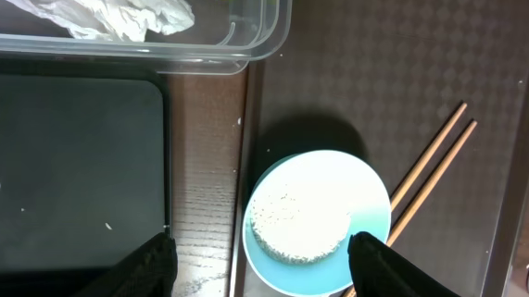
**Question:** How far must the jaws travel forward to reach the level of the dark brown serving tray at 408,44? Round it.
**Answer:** about 21cm

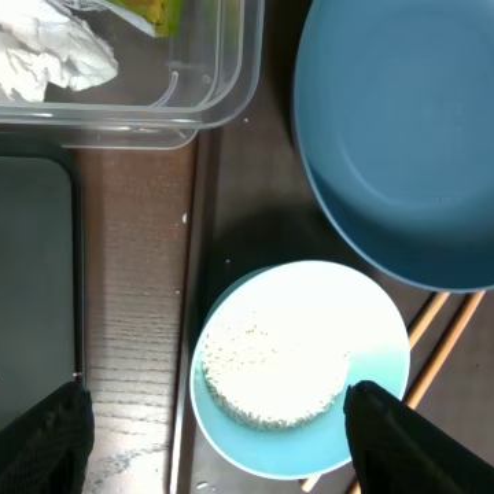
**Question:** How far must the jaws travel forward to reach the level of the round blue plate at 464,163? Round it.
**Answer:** about 20cm

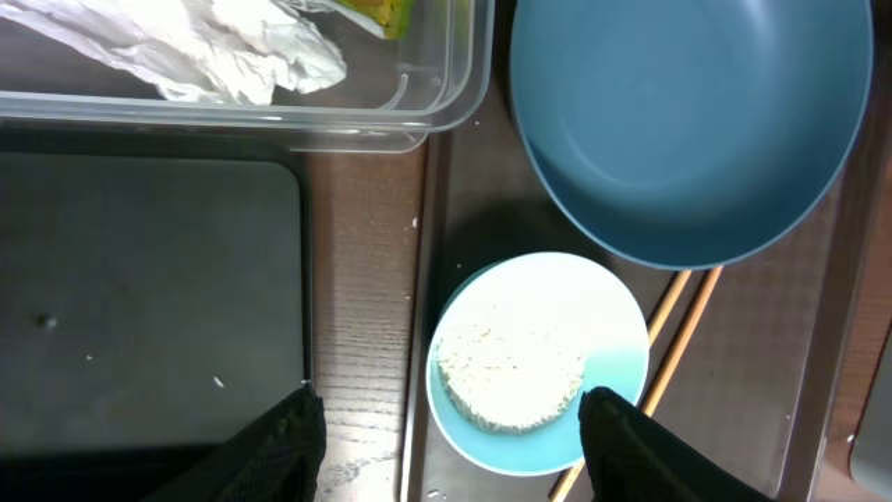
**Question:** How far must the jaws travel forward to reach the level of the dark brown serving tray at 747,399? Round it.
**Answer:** about 17cm

